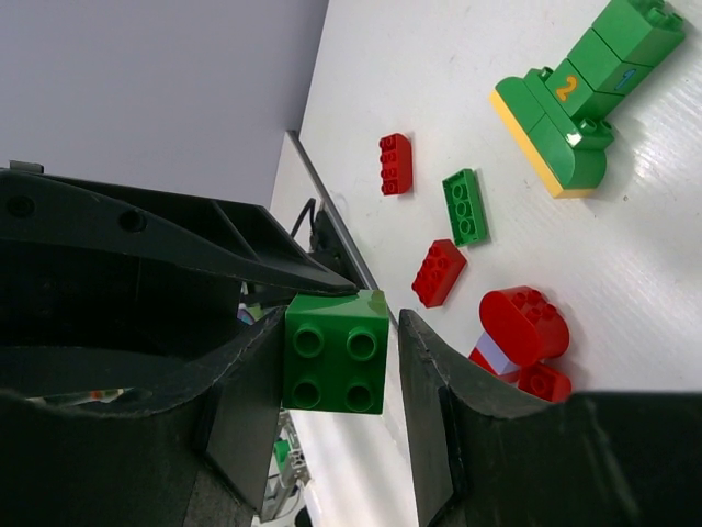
### Looking across the image horizontally, which side of the gripper fingers is the green lego at pixel (x=606, y=71) on? Answer in JSON.
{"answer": "right"}

### is the red lego brick at pixel (x=444, y=262) too far away for the fingertips if they can only reach 50 centimeters? Answer in JSON.
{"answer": false}

### Moving the green brick at pixel (x=335, y=335) so it sits at the green lego at pixel (x=606, y=71): farther from the camera, or closer to the camera? Answer in JSON.
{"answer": "farther"}

### Ignoring horizontal offset, is the red lego brick at pixel (x=444, y=262) down or up from the green lego at pixel (x=606, y=71) in the frame? Answer in JSON.
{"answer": "down"}

### In image coordinates, is the green brick at pixel (x=335, y=335) located right or left of the green lego at pixel (x=606, y=71)? Answer in JSON.
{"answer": "left"}

### If you start at the green brick at pixel (x=335, y=335) and move toward the green lego at pixel (x=606, y=71) in the picture, do you go down or up? Answer in JSON.
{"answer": "up"}

